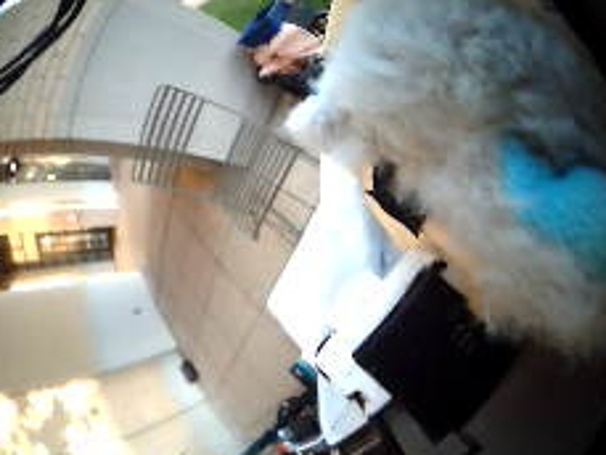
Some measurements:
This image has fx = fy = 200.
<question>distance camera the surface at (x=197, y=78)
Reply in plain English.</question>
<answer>In camera coordinates, the surface at (x=197, y=78) has a depth of 0.84 m.</answer>
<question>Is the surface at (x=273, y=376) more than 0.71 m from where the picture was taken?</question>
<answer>Yes</answer>
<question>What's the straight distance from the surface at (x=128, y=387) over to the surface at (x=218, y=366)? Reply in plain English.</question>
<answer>A straight line from the surface at (x=128, y=387) to the surface at (x=218, y=366) would be 1.52 m long.</answer>
